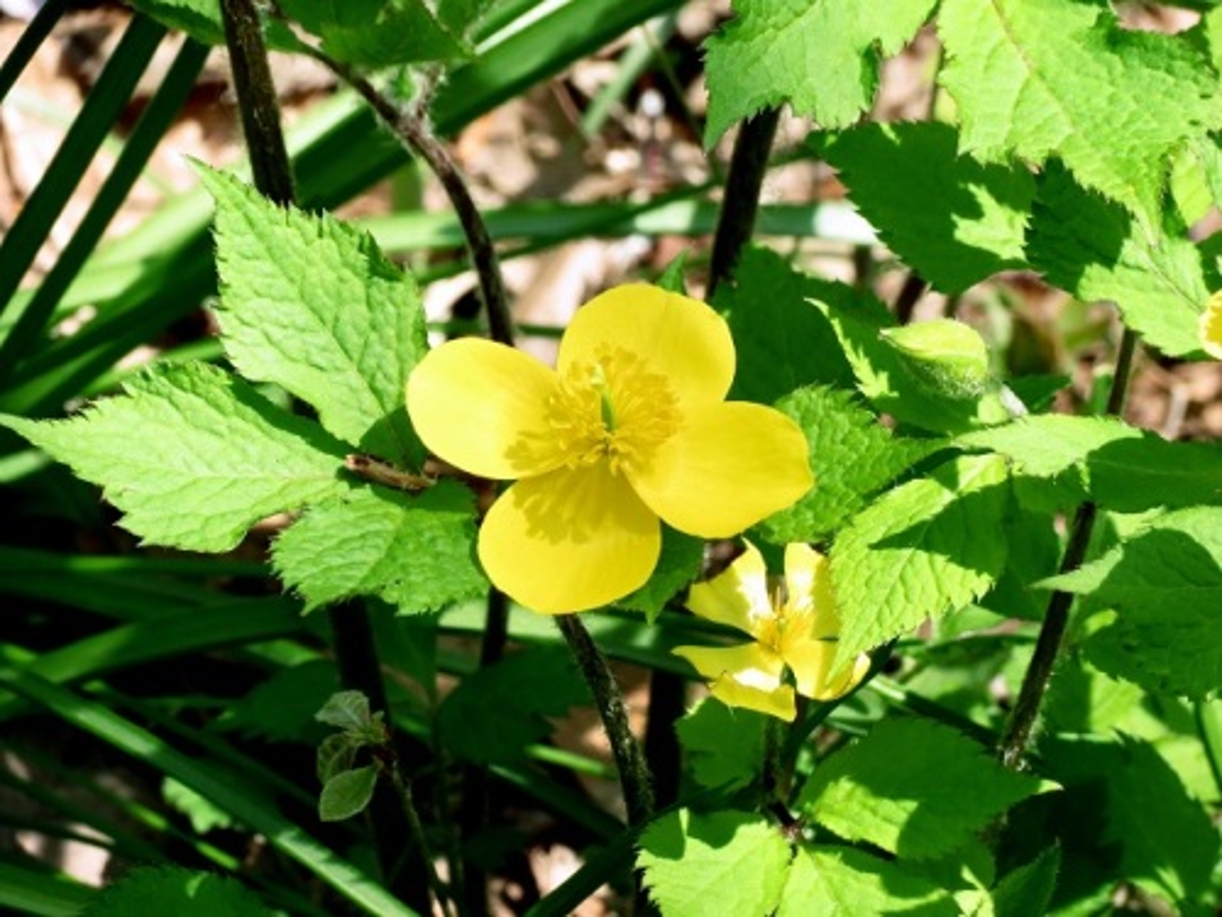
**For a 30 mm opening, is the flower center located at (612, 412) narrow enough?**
yep

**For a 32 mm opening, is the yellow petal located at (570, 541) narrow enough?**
yep

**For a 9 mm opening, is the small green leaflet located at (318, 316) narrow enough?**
nope

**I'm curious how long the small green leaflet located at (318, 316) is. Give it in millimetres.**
~41 mm

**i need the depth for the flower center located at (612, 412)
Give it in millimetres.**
~257 mm

